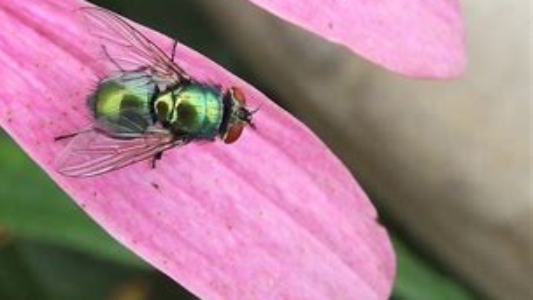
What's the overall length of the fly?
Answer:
0.4 inches.
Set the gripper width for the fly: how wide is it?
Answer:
0.3 inches.
